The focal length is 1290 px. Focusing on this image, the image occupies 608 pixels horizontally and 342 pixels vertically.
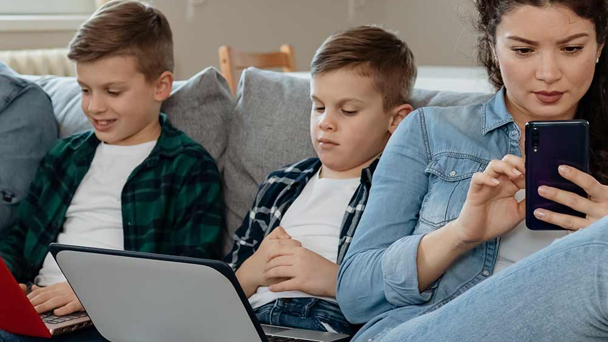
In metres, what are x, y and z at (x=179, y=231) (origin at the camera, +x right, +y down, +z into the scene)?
(-0.19, 0.09, 2.01)

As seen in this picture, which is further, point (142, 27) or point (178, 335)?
point (142, 27)

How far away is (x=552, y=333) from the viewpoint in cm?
130

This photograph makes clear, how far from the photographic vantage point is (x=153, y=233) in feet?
6.55

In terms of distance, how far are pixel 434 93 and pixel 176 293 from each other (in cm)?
64

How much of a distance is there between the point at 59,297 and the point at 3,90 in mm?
493

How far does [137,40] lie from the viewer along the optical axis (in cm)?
203

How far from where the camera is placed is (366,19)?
5.76 m

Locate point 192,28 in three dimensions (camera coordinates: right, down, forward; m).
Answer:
(-0.40, -0.51, 4.69)

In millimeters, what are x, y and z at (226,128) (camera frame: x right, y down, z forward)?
(-131, -72, 2186)

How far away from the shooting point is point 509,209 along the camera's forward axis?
5.05 ft

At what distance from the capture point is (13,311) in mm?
1692

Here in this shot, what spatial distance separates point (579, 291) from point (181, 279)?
473mm

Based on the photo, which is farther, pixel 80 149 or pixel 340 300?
pixel 80 149

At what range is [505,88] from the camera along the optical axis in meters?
1.73

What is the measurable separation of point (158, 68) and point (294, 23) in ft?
10.5

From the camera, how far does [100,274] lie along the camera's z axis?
5.19 feet

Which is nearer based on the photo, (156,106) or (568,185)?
(568,185)

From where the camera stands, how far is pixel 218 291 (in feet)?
4.89

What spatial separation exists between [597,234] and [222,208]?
89 cm

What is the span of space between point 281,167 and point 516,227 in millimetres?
557
